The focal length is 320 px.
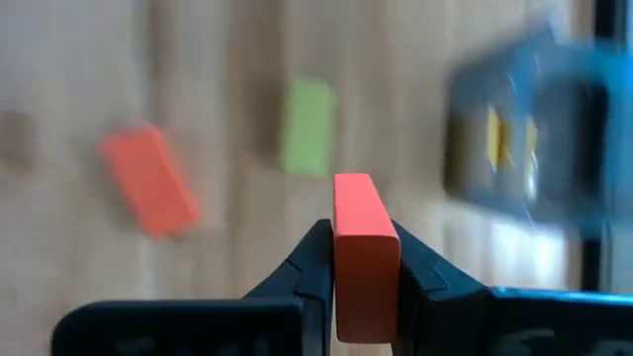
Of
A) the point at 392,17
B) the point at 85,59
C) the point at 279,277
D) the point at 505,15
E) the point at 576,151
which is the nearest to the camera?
the point at 279,277

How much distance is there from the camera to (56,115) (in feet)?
0.584

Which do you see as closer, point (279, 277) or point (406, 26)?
point (279, 277)

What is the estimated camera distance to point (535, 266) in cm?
32.5

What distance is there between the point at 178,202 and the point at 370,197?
133 millimetres

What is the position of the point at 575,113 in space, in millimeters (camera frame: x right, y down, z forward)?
(266, -69, 333)

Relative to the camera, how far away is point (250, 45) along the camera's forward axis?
21.3cm

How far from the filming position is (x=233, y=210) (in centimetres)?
21.6

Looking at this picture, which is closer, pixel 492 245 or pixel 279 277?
pixel 279 277

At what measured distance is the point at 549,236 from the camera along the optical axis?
33.0cm

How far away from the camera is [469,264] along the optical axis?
0.964 ft

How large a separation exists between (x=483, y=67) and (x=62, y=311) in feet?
1.179

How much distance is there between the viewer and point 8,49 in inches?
6.66

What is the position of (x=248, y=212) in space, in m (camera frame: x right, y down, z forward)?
(-0.050, 0.023, 0.220)

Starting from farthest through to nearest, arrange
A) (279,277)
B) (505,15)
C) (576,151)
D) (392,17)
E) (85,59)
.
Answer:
(576,151), (505,15), (392,17), (85,59), (279,277)

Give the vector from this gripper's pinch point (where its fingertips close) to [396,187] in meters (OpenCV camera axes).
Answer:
(0.050, -0.011, 0.152)

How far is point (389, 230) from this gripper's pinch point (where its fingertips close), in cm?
3.5

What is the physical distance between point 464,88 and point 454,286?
25.8 centimetres

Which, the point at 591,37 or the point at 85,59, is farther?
the point at 591,37

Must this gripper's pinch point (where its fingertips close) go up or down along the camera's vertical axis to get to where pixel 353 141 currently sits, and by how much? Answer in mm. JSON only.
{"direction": "up", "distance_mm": 46}

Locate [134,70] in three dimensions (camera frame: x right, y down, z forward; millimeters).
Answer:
(-113, -65, 190)

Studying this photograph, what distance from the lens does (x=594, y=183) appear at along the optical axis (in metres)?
0.324

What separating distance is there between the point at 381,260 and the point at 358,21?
217 mm

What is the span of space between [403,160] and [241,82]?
13.8 cm

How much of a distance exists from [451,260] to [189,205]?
22.5 cm

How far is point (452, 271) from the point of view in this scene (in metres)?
0.070

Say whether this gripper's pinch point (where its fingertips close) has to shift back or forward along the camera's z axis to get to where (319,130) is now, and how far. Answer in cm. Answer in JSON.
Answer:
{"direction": "forward", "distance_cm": 10.8}
